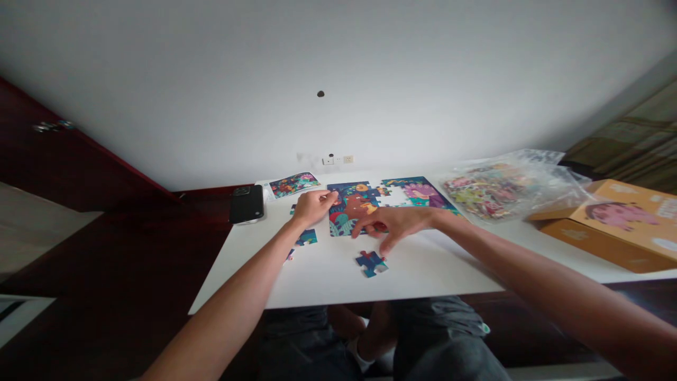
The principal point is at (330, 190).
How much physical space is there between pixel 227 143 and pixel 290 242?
6.034 feet

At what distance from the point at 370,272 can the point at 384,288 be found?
0.04 meters

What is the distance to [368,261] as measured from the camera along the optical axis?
1.031 ft

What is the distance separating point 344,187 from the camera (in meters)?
0.51

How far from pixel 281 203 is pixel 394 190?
0.34 m

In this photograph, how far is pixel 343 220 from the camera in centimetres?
40.0

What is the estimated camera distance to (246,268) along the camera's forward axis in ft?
0.91

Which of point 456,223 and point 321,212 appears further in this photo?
point 321,212

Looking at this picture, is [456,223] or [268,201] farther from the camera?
[268,201]

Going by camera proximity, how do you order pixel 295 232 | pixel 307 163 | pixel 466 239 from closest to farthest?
pixel 466 239 < pixel 295 232 < pixel 307 163

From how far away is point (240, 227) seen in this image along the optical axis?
42.2 cm

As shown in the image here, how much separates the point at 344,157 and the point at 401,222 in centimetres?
116.3

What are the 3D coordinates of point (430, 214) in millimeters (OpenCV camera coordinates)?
(172, 55, 281)

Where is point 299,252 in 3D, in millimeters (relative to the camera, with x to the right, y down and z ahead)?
(-64, 174, 345)

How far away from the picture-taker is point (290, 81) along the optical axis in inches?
46.54

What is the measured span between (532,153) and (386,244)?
47.2 centimetres

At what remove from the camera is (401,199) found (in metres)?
0.45

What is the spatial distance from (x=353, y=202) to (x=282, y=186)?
0.832 feet

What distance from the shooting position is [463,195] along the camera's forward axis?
0.41 m

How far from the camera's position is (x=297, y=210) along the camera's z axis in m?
0.38

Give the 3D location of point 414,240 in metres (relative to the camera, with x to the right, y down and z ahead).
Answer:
(0.178, 0.141, 0.344)

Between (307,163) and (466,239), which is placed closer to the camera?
(466,239)

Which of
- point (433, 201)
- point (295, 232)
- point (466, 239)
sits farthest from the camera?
point (433, 201)
